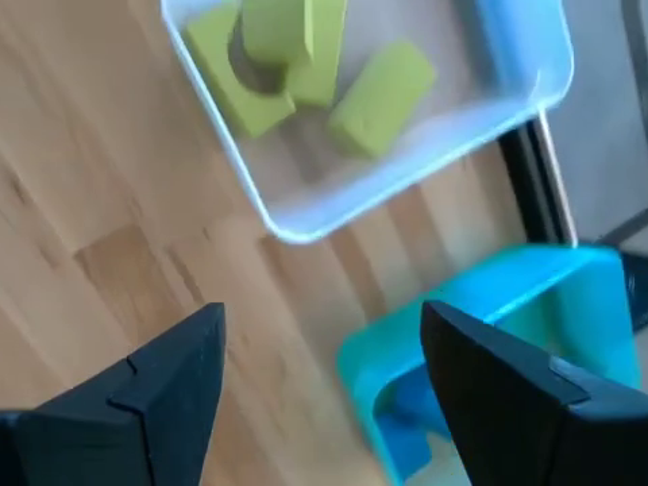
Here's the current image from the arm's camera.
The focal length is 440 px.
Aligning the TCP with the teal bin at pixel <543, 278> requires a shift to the right.
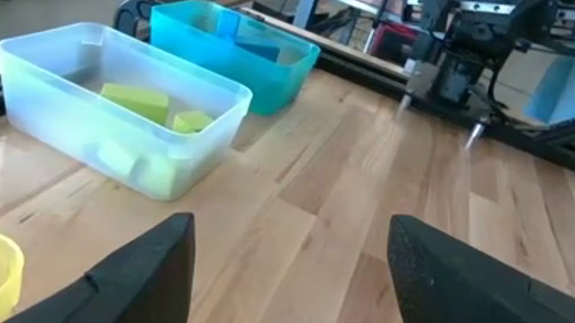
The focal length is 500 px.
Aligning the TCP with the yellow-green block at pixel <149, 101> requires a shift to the left.
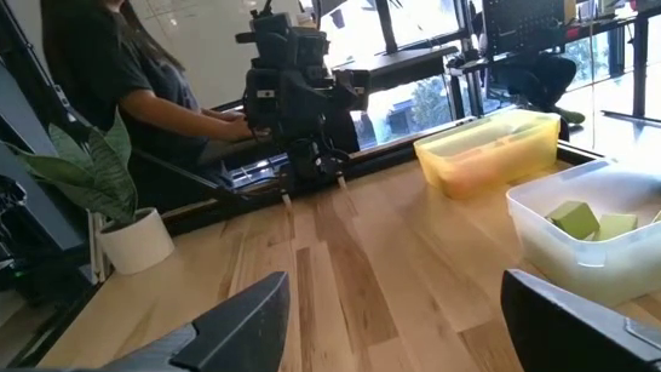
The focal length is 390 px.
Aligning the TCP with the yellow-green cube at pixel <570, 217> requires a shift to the right.
